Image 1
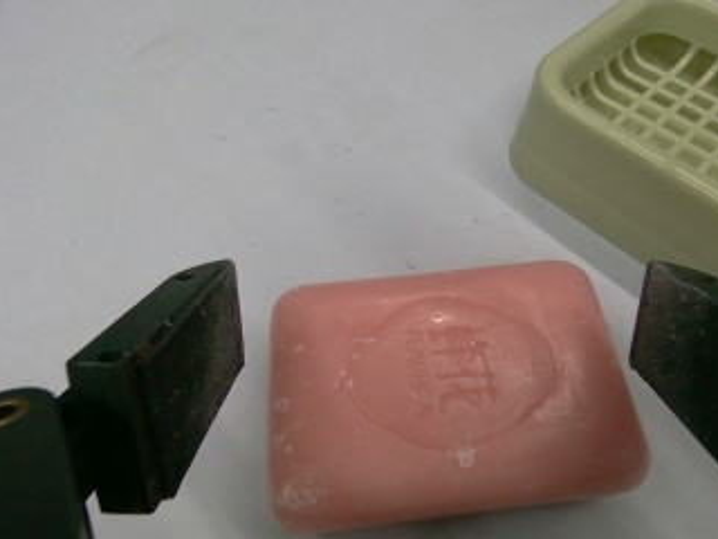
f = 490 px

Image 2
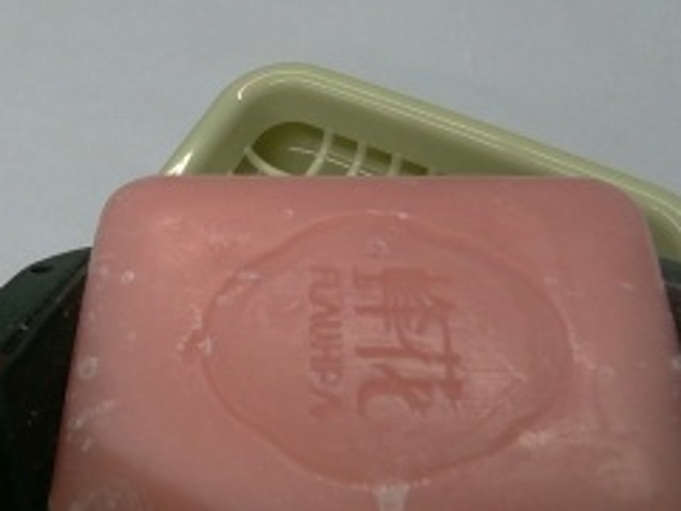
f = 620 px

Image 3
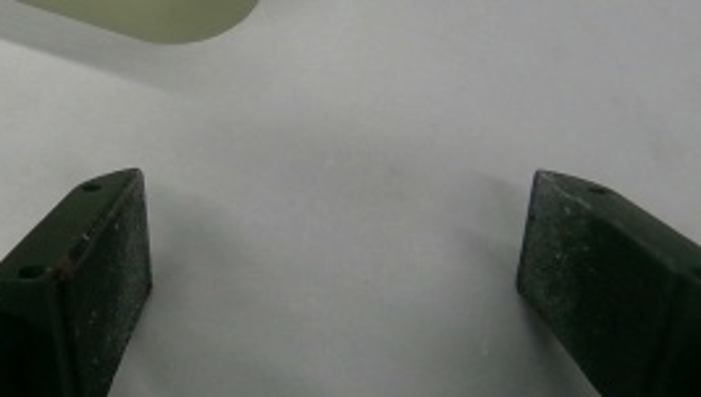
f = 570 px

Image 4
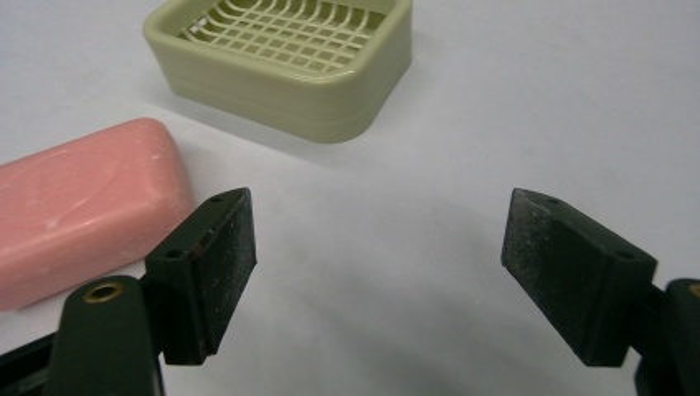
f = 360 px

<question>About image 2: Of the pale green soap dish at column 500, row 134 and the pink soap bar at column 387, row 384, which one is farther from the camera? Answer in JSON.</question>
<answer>{"value": "pale green soap dish"}</answer>
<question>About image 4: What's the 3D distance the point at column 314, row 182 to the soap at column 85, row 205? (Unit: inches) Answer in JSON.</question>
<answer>{"value_in": 3.3}</answer>
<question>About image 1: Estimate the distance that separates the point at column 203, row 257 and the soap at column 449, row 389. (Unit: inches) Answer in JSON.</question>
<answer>{"value_in": 3.6}</answer>
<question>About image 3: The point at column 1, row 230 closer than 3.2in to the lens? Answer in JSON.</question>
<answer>{"value": false}</answer>
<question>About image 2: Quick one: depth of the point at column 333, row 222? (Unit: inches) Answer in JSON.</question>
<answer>{"value_in": 3.1}</answer>
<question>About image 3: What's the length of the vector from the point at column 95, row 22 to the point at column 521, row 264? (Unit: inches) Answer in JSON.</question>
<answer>{"value_in": 4.2}</answer>
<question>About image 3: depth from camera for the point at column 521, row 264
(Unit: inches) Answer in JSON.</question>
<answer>{"value_in": 4.2}</answer>
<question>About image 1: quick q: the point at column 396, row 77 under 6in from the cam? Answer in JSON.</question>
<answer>{"value": false}</answer>
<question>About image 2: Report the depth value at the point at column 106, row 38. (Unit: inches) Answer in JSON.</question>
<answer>{"value_in": 8.5}</answer>
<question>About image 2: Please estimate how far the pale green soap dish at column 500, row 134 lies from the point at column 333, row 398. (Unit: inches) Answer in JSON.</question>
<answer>{"value_in": 3.8}</answer>
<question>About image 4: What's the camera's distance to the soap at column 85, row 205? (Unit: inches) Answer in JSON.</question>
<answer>{"value_in": 4.8}</answer>
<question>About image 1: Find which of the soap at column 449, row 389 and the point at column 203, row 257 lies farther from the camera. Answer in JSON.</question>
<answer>{"value": "point at column 203, row 257"}</answer>
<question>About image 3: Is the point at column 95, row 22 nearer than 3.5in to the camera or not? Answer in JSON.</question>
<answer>{"value": false}</answer>
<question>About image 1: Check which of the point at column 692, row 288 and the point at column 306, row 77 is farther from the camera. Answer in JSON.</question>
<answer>{"value": "point at column 306, row 77"}</answer>
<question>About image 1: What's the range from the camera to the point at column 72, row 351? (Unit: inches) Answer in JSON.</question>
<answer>{"value_in": 5.6}</answer>
